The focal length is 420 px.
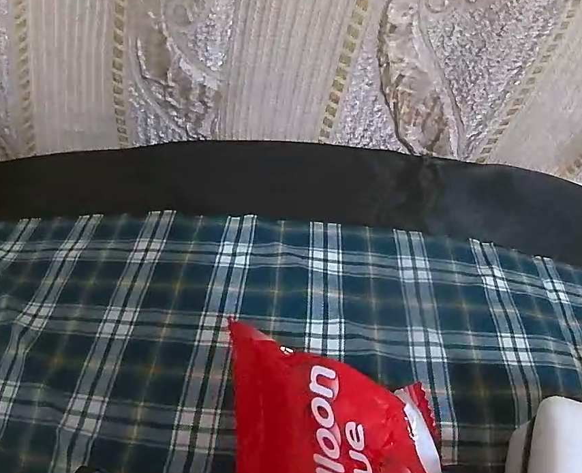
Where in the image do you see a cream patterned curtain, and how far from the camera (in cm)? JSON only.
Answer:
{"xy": [270, 9], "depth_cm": 18.7}

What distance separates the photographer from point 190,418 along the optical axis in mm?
118

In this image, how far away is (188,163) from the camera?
22.5 centimetres

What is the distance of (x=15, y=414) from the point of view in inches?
4.41

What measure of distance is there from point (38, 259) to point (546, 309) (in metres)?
0.23

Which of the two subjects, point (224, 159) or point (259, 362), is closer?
point (259, 362)

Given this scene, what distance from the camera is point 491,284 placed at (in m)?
0.17

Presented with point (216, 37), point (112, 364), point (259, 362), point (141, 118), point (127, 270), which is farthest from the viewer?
point (141, 118)

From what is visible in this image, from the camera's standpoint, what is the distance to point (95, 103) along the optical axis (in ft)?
0.71

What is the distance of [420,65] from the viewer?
207 millimetres

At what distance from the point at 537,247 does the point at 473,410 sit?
11.5cm

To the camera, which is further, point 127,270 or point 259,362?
point 127,270

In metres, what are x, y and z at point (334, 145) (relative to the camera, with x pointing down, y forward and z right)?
(-0.054, 0.243, 0.026)

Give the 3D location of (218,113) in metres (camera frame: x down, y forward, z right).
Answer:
(-0.071, 0.228, -0.039)

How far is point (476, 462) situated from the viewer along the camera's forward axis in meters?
0.11

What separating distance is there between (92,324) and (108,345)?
0.042 feet

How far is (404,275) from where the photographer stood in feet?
0.56

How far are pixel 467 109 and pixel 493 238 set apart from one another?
0.08m
